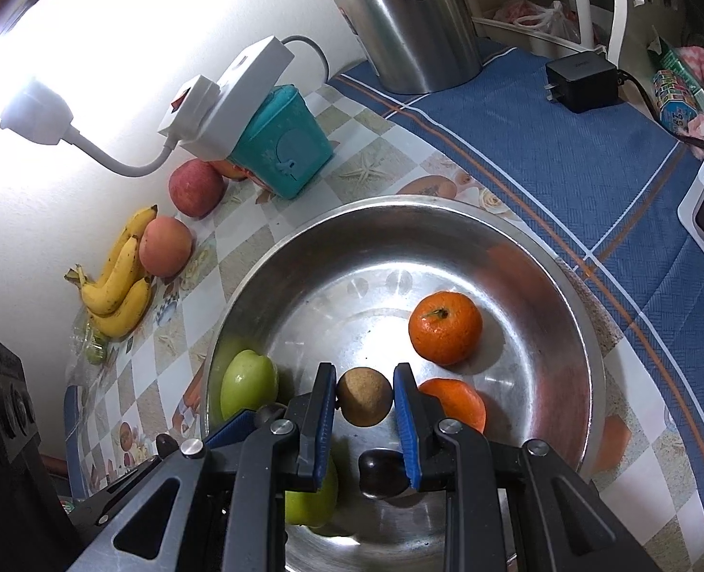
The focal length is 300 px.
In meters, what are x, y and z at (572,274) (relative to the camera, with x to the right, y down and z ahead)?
(0.125, -0.007, 0.133)

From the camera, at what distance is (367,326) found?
18.0cm

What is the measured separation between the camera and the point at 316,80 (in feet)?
1.140

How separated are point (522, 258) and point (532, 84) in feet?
0.734

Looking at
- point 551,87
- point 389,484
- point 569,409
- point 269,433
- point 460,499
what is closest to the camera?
point 460,499

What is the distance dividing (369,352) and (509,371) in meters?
0.082

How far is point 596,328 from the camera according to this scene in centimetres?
11.6

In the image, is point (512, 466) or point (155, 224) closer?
point (512, 466)

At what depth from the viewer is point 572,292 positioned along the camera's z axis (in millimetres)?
103

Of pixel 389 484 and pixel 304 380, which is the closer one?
pixel 389 484

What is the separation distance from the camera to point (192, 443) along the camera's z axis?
2.57 inches

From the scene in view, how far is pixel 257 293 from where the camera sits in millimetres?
199

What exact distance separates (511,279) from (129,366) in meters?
0.431

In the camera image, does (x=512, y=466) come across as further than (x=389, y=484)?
No

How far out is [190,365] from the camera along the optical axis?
9.56 inches

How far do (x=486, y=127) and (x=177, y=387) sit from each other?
1.209ft

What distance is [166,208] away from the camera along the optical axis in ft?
1.237

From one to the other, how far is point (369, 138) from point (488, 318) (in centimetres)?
19.9

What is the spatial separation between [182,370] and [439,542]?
0.259m

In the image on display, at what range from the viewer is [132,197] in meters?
0.342

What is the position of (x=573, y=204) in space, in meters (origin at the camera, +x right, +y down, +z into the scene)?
(0.143, -0.055, 0.146)

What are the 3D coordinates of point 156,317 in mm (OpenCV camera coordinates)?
(-241, 37, 304)

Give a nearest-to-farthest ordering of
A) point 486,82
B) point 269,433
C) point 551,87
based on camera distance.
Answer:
point 269,433, point 551,87, point 486,82
